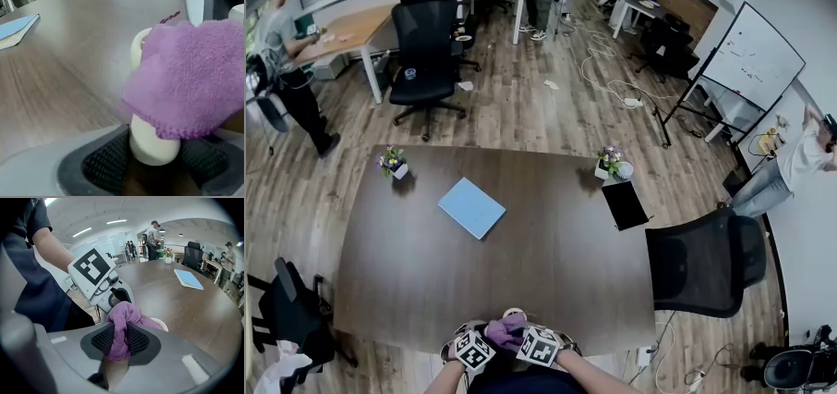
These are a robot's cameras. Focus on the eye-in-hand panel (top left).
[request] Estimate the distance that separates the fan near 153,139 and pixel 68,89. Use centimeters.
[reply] 12.0 cm.
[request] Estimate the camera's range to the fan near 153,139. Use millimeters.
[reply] 70 mm.
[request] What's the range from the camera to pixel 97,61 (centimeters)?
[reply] 17.3 cm.
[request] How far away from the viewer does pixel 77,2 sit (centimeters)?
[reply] 33.4 cm.
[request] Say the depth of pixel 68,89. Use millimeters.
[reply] 151 mm.
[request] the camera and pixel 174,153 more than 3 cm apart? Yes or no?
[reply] Yes.
